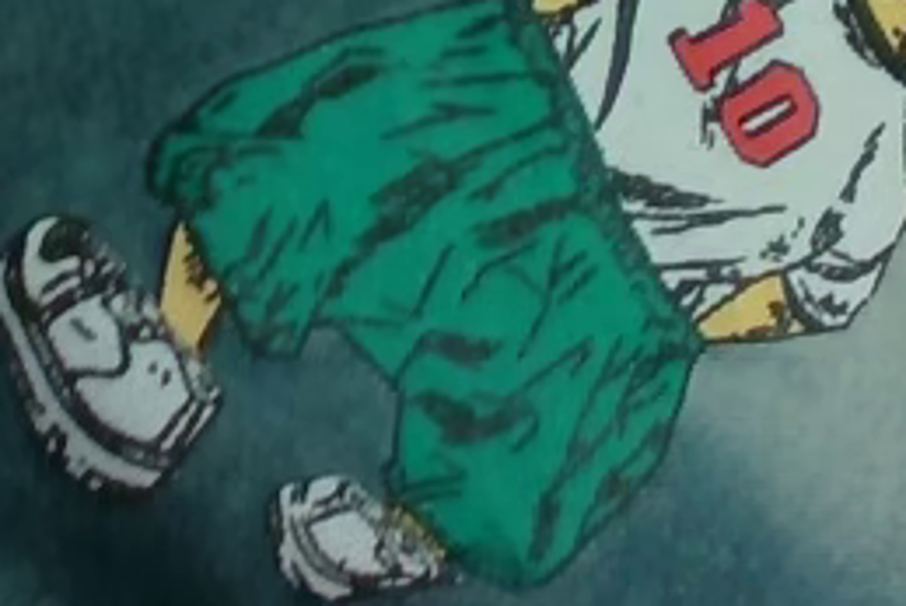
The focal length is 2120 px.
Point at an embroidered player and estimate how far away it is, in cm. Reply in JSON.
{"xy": [557, 194], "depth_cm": 23.3}
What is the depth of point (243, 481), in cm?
19.6
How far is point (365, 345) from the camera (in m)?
0.210
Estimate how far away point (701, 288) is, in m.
0.242
